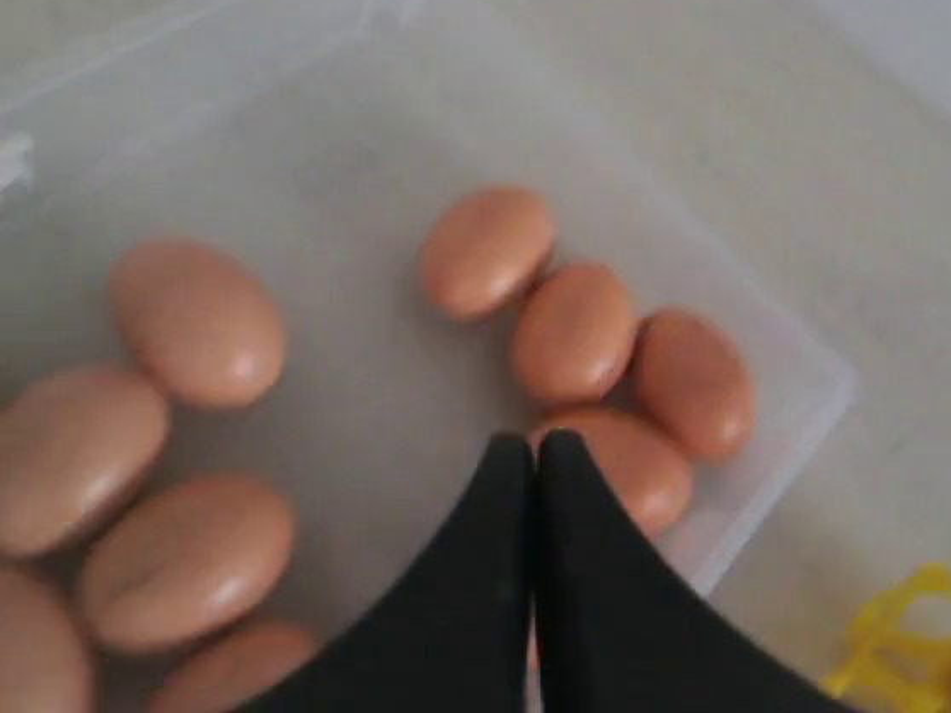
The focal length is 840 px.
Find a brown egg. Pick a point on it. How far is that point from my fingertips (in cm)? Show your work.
Where the fingertips would meet: pixel (539, 492), depth ≈ 12.0 cm
Brown egg: pixel (198, 321), depth ≈ 23.9 cm
Forward = object depth − fingertip depth = 23.9 − 12.0 = 11.9 cm
Right of the fingertips ≈ -9.7 cm
Down from the fingertips ≈ -1.7 cm
Distance = √(forward² + right² + down²) = √(11.9² + (-9.7)² + (-1.7)²) = 15.4 cm
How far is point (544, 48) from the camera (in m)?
0.38
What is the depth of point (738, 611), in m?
0.31
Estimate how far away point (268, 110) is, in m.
0.32
